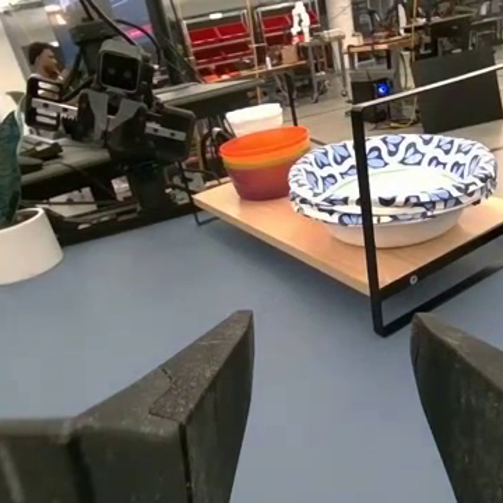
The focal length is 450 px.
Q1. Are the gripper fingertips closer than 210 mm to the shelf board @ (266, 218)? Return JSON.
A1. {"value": false}

